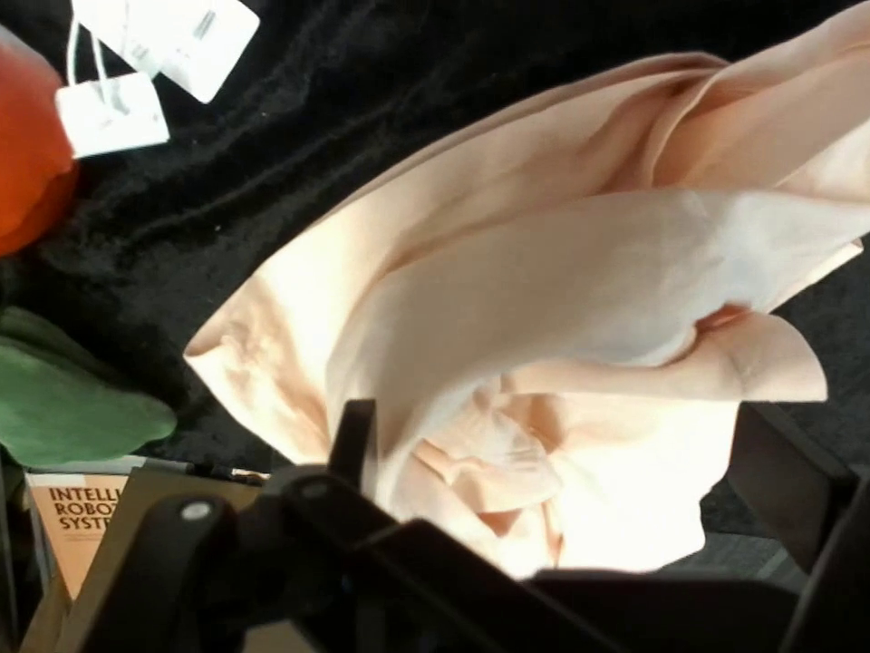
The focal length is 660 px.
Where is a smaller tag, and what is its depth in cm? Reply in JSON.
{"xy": [112, 119], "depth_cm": 19.4}
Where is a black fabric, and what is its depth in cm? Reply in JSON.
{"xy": [366, 75], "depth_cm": 21.5}
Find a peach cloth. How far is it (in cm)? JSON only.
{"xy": [498, 297], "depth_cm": 18.8}
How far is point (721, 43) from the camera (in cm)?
21.2
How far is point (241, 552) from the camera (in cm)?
10.8
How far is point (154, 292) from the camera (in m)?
0.261
